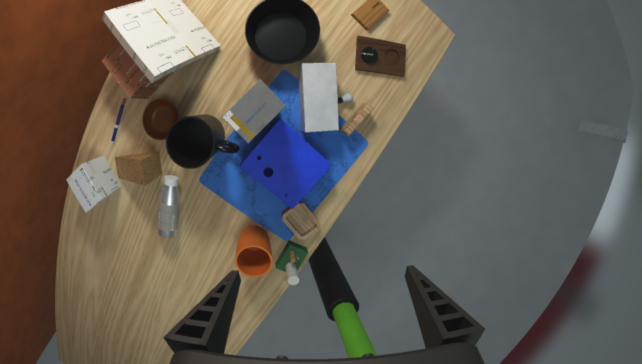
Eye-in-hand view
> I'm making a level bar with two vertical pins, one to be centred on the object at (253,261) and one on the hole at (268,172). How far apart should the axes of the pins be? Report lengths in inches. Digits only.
6.4
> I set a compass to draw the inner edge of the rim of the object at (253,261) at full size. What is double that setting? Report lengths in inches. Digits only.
2.5
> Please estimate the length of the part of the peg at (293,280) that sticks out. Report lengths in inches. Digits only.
2.1
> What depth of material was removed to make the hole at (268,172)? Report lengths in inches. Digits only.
1.3
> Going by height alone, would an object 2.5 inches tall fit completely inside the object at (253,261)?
yes
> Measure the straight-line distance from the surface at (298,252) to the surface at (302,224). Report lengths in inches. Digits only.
2.5
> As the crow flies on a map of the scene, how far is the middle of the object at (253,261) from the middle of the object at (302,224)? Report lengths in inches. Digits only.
4.3
